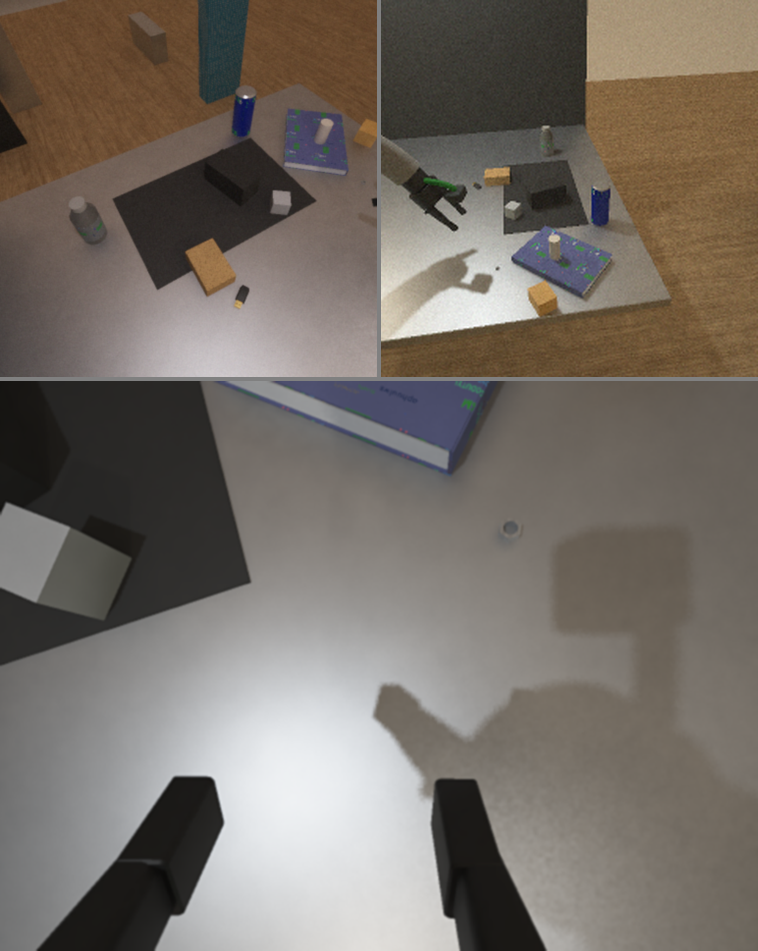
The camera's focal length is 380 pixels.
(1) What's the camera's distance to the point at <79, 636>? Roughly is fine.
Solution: 21 centimetres
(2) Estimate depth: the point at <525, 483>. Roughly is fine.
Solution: 19 centimetres
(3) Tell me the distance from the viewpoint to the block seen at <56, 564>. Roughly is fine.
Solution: 17 centimetres
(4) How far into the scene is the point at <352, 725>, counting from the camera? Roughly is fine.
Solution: 19 centimetres
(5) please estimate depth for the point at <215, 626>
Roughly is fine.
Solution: 20 centimetres
